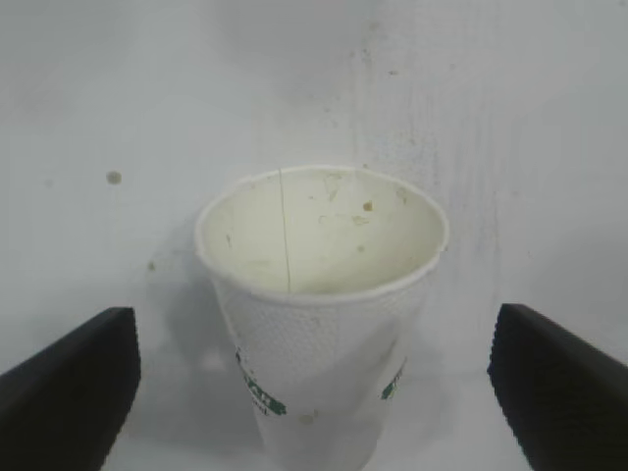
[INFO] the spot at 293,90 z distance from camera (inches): 7.9
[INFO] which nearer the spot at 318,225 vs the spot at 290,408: spot at 290,408
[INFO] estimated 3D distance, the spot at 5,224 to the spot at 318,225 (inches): 5.3
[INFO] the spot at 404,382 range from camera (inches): 11.6
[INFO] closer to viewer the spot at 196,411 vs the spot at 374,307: spot at 374,307
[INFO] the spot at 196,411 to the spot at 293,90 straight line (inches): 7.2
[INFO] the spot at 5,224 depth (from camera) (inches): 8.6
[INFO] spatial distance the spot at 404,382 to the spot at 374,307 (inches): 6.4
